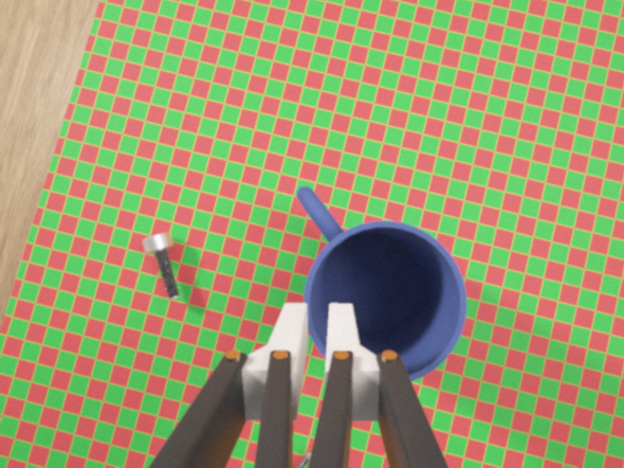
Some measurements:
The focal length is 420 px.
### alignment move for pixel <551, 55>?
164mm right and 119mm up.

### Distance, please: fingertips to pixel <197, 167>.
183mm.

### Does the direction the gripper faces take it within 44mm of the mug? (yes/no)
No.

